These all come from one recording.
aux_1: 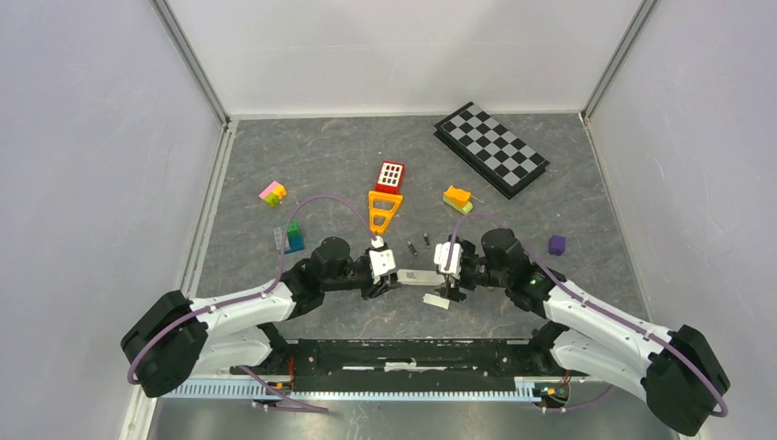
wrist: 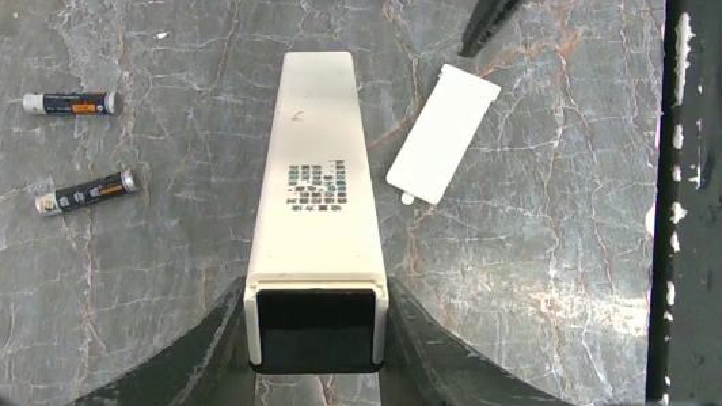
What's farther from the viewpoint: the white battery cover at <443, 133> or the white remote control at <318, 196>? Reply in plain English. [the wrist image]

The white battery cover is further.

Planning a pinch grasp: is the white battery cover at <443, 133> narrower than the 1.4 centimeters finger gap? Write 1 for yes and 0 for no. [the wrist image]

0

